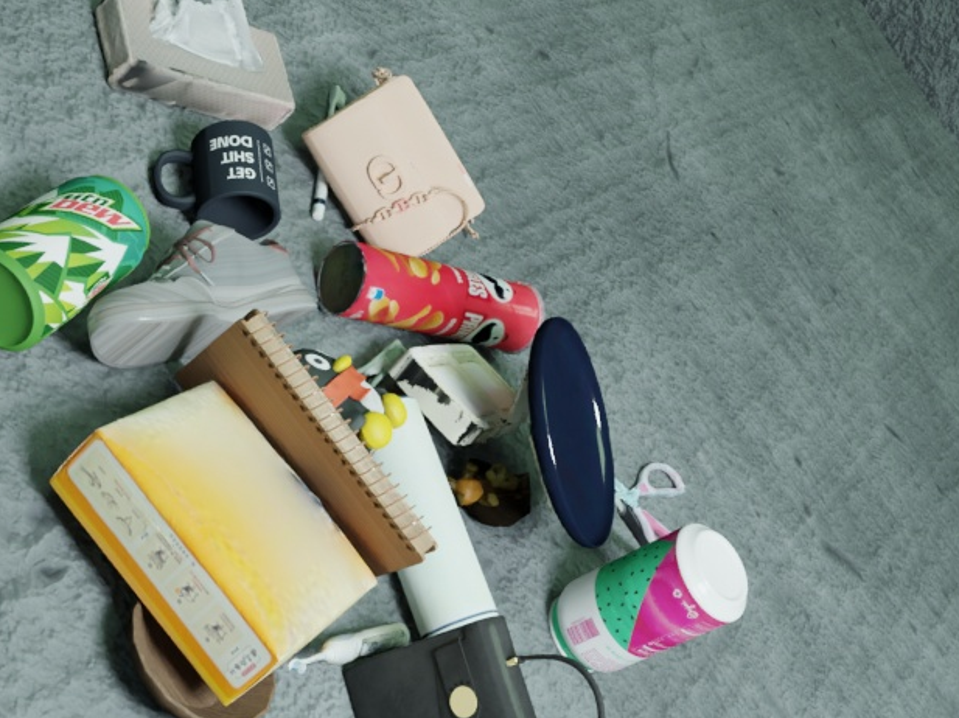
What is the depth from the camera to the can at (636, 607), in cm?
124.1
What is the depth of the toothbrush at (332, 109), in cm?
137.4
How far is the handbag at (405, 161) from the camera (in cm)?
139.2
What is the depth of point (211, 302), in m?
1.06
